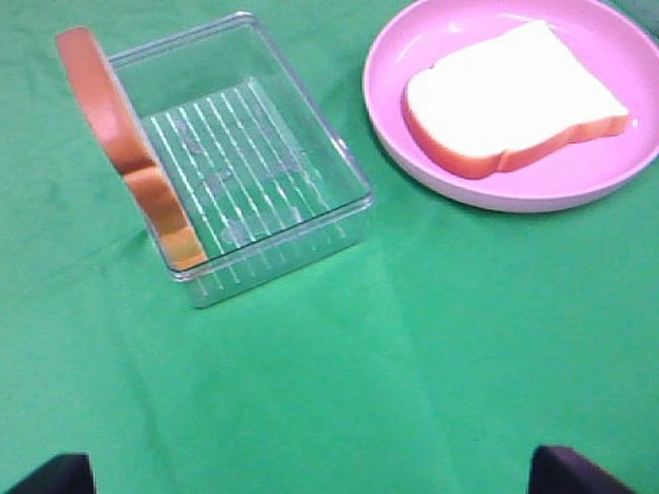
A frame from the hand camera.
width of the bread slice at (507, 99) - 0.13 meters.
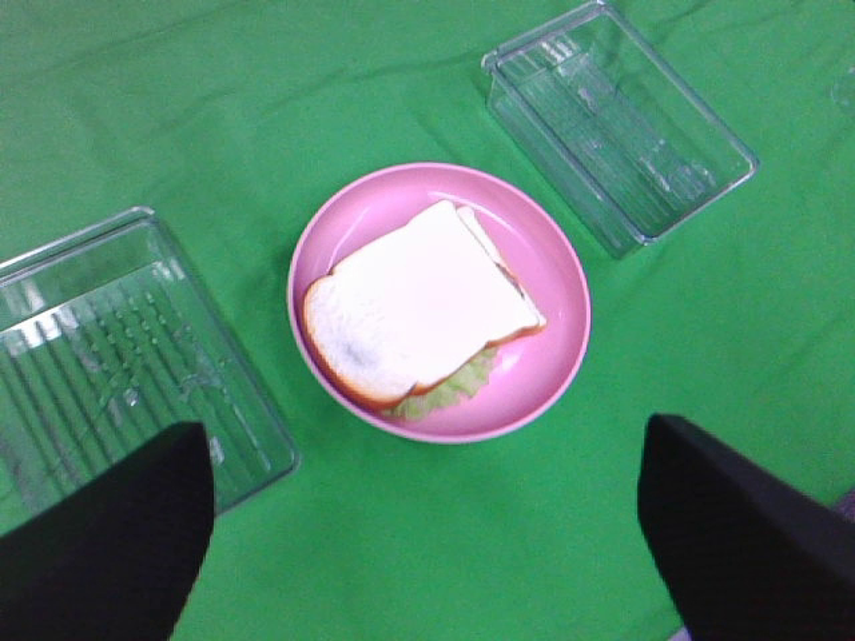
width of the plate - 0.21 meters.
